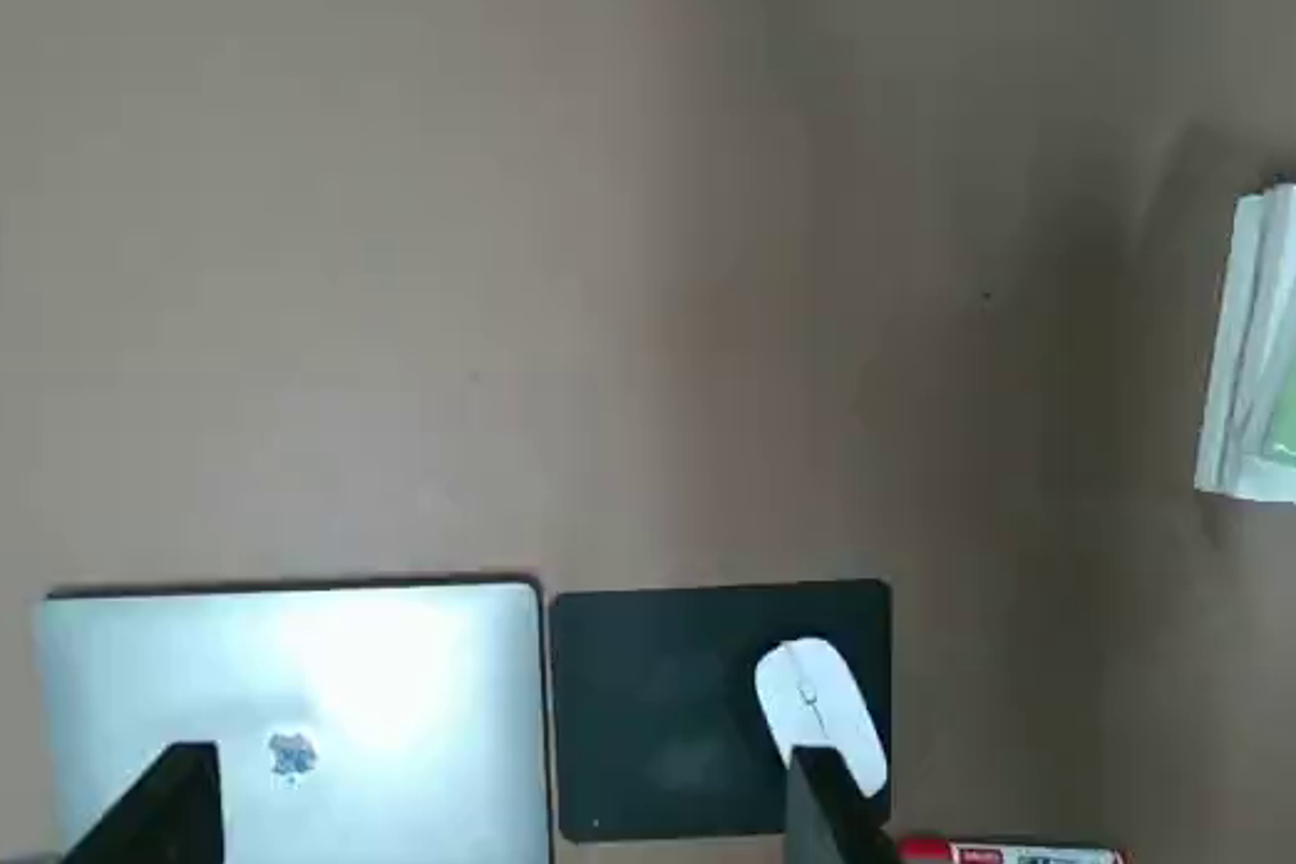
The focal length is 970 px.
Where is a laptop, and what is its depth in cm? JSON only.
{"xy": [373, 718], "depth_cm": 58.8}
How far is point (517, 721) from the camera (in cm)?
58.9
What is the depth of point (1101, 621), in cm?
58.8
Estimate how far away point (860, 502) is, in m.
0.58
